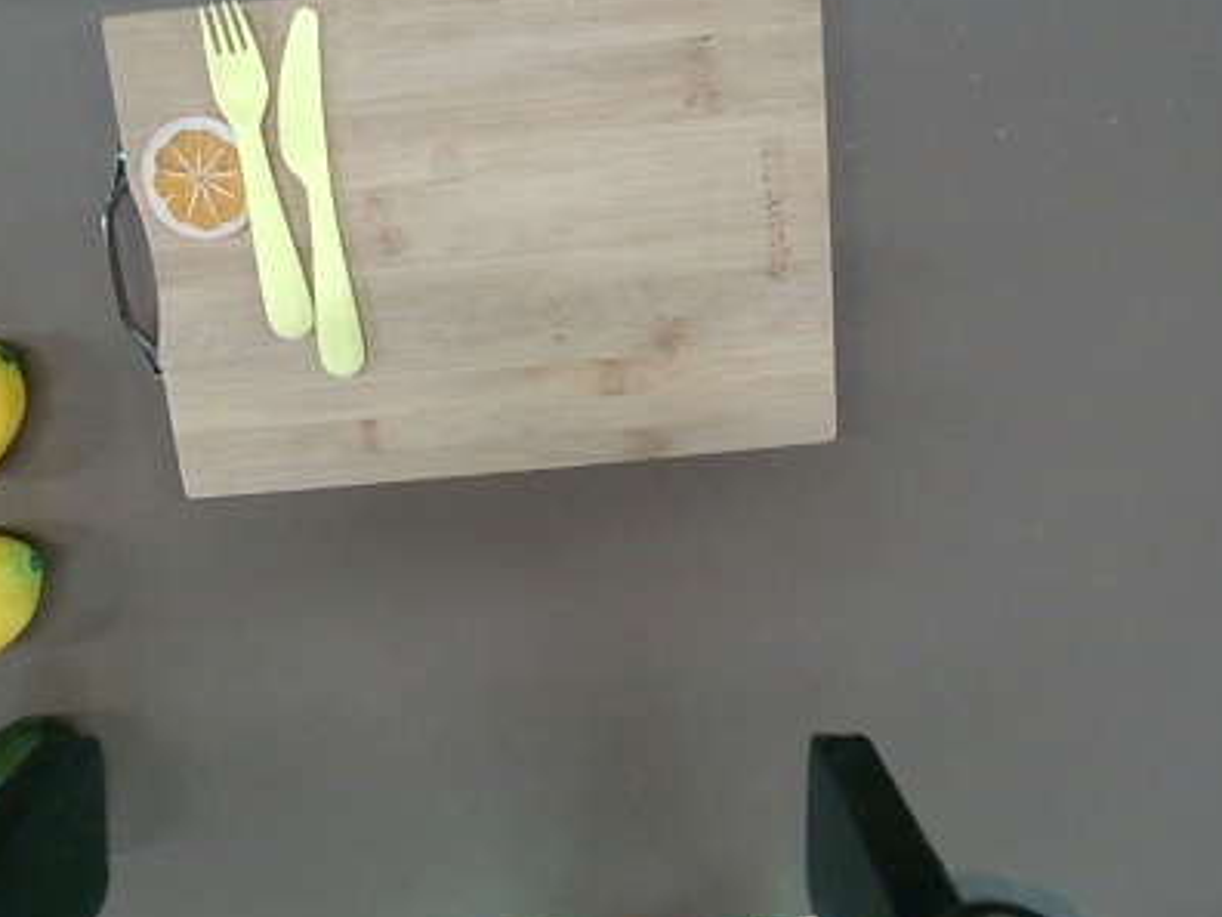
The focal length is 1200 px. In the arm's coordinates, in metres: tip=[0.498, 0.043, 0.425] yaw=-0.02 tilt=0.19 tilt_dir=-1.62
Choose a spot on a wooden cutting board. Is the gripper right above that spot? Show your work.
Wooden cutting board: pixel (556, 217)
Spot straight below the gripper: (516, 202)
Gap right in the image ≈ 0.019 m
Gap up in the image ≈ -0.008 m
Image right, in the arm's axes = (cos(yaw), sin(yaw)) = (cos(-0.02), sin(-0.02)) = (1.000, -0.020)
Image up, in the arm's axes = (-sin(yaw), cos(yaw)) = (0.020, 1.000)
Move = gap right × image right + gap up × image up = 0.019 × (1.000, -0.020) + (-0.008) × (0.020, 1.000) = (0.019, -0.008) m
Target = tip + move = (0.498, 0.043) + (0.019, -0.008) = (0.517, 0.035) m
Distance to move = √(0.019² + (-0.008)²) = 0.021 m
Lined up (within 0.02 m)? 0.021 ≥ 0.02, so no
